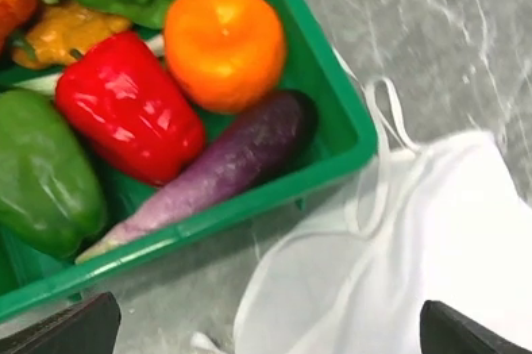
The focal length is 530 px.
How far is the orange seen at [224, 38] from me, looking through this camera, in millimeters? 316 mm
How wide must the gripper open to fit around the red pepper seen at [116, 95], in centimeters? 8.2 cm
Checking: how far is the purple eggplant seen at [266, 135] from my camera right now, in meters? 0.313 m
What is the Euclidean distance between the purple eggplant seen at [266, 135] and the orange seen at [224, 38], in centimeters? 6.5 cm
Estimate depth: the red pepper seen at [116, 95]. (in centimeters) 29.7 cm
